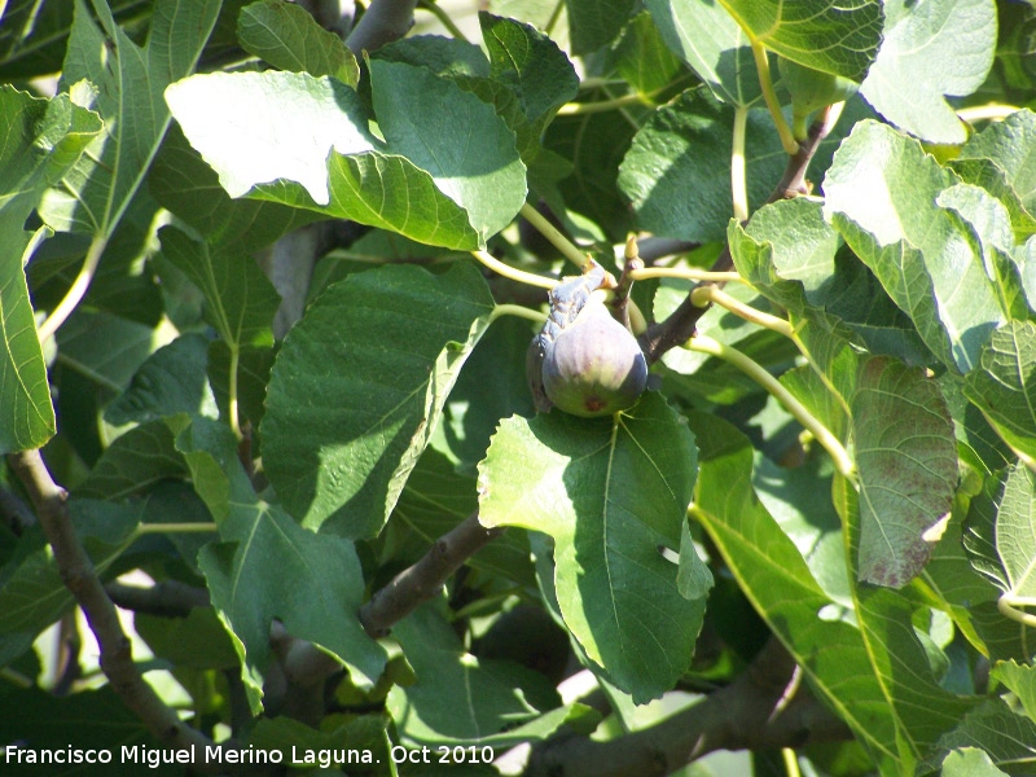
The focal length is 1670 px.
What's the length of the vector from the large green leaf located at (352,157) to the leaf stalk located at (773,100)? Answer in a sentence. I get 19 cm.
Estimate the distance between the camera and the shaded leaf located at (606,530). Answer in a sentence. I'd say 68 cm.
I want to know how far the fig located at (592,364) is from the branch located at (100,608). Tell me briefly. About 27 cm.
which is nearer, the branch located at (100,608) or the large green leaf located at (352,157)
Answer in a sentence. That's the large green leaf.
Which is nearest the camera out of the fig located at (592,364) and pixel (260,304)? Answer in a sentence. Pretty sure it's the fig located at (592,364).
